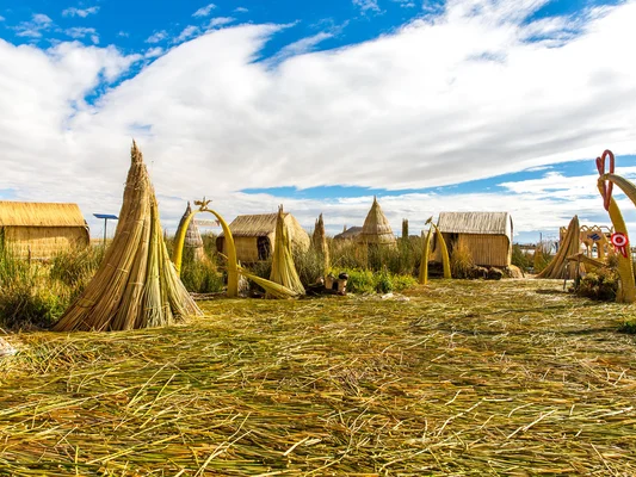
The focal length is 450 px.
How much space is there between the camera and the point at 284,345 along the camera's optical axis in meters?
4.28

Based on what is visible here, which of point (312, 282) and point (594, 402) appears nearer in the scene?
point (594, 402)

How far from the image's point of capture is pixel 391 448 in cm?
220

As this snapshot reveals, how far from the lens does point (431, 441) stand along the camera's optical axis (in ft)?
7.41

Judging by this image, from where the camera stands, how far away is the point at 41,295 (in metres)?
5.62

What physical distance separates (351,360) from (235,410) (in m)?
1.34

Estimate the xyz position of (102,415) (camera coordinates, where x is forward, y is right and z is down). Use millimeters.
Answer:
(2587, -1243, 1021)

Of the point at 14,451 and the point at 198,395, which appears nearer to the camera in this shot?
the point at 14,451

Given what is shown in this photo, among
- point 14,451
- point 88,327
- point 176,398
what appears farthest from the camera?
point 88,327

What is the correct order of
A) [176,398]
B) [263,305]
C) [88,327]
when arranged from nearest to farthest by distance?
[176,398] → [88,327] → [263,305]

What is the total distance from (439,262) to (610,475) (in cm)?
1374

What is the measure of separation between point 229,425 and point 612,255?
373 inches

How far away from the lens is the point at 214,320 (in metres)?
5.90

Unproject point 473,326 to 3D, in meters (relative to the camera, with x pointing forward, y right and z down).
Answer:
(5.46, 1.89, 1.07)

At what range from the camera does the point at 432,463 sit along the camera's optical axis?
6.78 ft

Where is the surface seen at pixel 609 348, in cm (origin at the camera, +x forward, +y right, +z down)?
(430, 280, 106)

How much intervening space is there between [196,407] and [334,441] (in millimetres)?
911

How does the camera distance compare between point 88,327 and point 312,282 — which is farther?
point 312,282

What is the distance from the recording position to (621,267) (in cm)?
749

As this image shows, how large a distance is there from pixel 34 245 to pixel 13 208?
1450 millimetres

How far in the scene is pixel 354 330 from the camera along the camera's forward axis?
5099 millimetres

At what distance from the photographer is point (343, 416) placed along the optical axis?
2.58 metres

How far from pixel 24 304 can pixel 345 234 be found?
28283 mm
